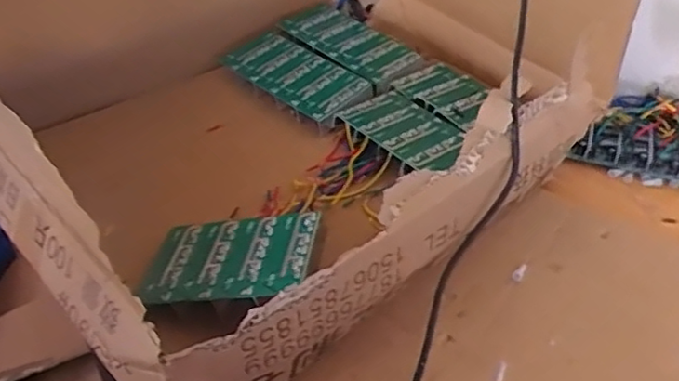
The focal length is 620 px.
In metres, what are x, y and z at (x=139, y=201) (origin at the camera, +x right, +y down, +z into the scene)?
(-0.220, 0.012, 0.687)

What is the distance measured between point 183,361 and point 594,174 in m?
0.51

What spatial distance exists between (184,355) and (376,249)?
0.478 ft

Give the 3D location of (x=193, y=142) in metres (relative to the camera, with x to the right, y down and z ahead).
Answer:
(-0.154, -0.051, 0.658)

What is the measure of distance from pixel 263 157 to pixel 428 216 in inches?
10.88

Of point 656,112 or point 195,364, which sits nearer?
point 195,364

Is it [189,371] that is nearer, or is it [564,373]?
[189,371]

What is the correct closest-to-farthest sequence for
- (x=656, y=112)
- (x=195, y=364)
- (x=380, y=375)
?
(x=195, y=364) → (x=380, y=375) → (x=656, y=112)

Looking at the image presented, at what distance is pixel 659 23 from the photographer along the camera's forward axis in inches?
30.26

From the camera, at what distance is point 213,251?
468 millimetres

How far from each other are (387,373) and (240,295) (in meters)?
0.14

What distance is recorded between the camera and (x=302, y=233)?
0.46m

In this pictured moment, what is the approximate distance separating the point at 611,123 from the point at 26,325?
1.16 m

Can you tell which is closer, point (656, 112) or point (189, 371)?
point (189, 371)

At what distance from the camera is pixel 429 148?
587 mm

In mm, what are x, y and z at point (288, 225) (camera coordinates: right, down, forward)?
(-38, 26, 470)

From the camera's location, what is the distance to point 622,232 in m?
0.62

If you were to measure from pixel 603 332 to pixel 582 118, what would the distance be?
19.5cm

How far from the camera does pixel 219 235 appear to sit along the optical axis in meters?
0.48

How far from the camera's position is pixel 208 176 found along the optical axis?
2.281 feet

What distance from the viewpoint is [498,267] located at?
1.871 feet

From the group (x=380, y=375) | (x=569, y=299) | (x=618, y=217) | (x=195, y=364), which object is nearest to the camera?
(x=195, y=364)

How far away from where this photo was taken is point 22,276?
1.44 meters
